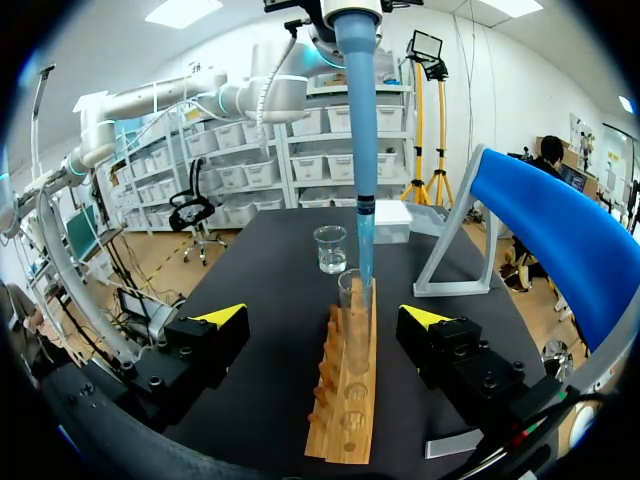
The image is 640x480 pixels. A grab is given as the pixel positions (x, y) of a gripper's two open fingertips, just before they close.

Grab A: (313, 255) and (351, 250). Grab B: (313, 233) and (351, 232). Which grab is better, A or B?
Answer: A

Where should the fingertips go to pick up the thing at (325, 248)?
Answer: [[311, 247], [351, 243]]

